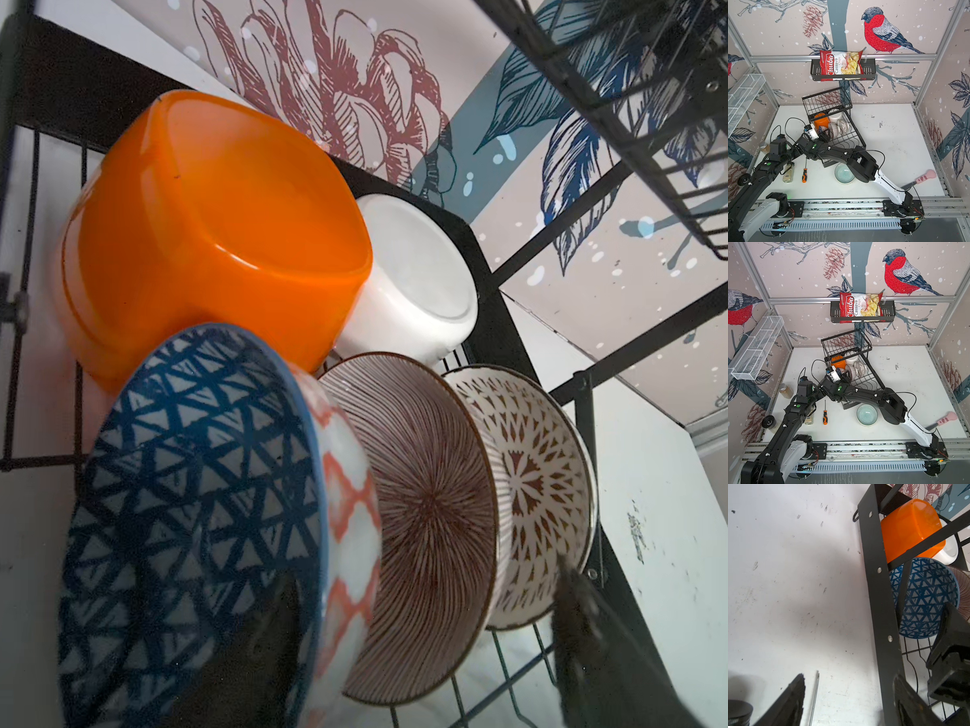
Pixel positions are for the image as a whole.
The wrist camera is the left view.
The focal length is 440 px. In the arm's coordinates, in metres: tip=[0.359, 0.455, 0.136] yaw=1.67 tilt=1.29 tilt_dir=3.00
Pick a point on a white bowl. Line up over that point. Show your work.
White bowl: pixel (416, 277)
Where the gripper would land: (210, 668)
Error right in the picture ≈ 0.035 m
Error up in the picture ≈ 0.166 m
Picture right, in the arm's axes = (cos(yaw), sin(yaw)) = (cos(1.67), sin(1.67)) = (-0.099, 0.995)
Picture up, in the arm's axes = (-sin(yaw), cos(yaw)) = (-0.995, -0.099)
Move = error right * picture right + error up * picture up = 0.035 * (-0.099, 0.995) + 0.166 * (-0.995, -0.099) = (-0.169, 0.018) m
Target = tip + move = (0.359, 0.455) + (-0.169, 0.018) = (0.190, 0.473) m
Length of the move = sqrt((-0.169)^2 + 0.018^2) = 0.170 m
Lined up to begin with (within 0.02 m)? 0.170 >= 0.02, so no
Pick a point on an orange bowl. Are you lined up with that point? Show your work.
Orange bowl: pixel (211, 222)
Where the gripper would land: (210, 668)
Error right in the picture ≈ -0.067 m
Error up in the picture ≈ 0.093 m
Picture right, in the arm's axes = (cos(yaw), sin(yaw)) = (cos(1.67), sin(1.67)) = (-0.099, 0.995)
Picture up, in the arm's axes = (-sin(yaw), cos(yaw)) = (-0.995, -0.099)
Move = error right * picture right + error up * picture up = -0.067 * (-0.099, 0.995) + 0.093 * (-0.995, -0.099) = (-0.086, -0.076) m
Target = tip + move = (0.359, 0.455) + (-0.086, -0.076) = (0.273, 0.379) m
Length of the move = sqrt((-0.086)^2 + (-0.076)^2) = 0.115 m
Lined up (within 0.02 m)? 0.115 >= 0.02, so no
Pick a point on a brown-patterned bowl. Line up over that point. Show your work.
Brown-patterned bowl: pixel (538, 495)
Where the gripper would land: (210, 668)
Error right in the picture ≈ 0.116 m
Error up in the picture ≈ 0.070 m
Picture right, in the arm's axes = (cos(yaw), sin(yaw)) = (cos(1.67), sin(1.67)) = (-0.099, 0.995)
Picture up, in the arm's axes = (-sin(yaw), cos(yaw)) = (-0.995, -0.099)
Move = error right * picture right + error up * picture up = 0.116 * (-0.099, 0.995) + 0.070 * (-0.995, -0.099) = (-0.081, 0.108) m
Target = tip + move = (0.359, 0.455) + (-0.081, 0.108) = (0.278, 0.563) m
Length of the move = sqrt((-0.081)^2 + 0.108^2) = 0.135 m
Lined up to begin with (within 0.02 m)? 0.135 >= 0.02, so no
